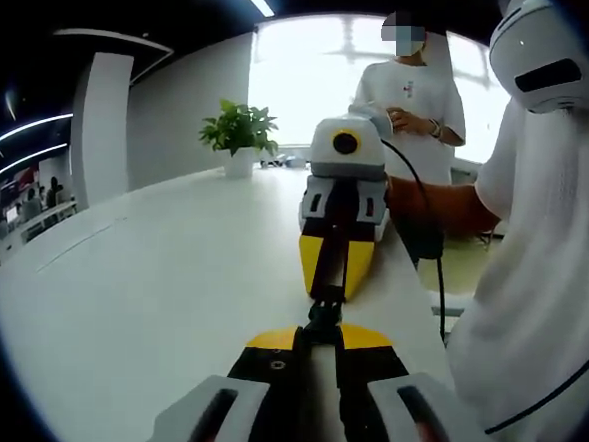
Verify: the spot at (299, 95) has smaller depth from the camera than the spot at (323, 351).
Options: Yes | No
No
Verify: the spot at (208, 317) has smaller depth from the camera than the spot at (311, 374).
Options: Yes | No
No
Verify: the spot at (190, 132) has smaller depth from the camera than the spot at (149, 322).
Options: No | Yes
No
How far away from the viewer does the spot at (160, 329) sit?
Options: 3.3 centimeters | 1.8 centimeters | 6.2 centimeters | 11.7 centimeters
11.7 centimeters
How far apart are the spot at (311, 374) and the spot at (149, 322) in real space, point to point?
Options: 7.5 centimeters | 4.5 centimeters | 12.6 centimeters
12.6 centimeters
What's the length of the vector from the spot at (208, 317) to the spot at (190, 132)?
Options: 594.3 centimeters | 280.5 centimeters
280.5 centimeters
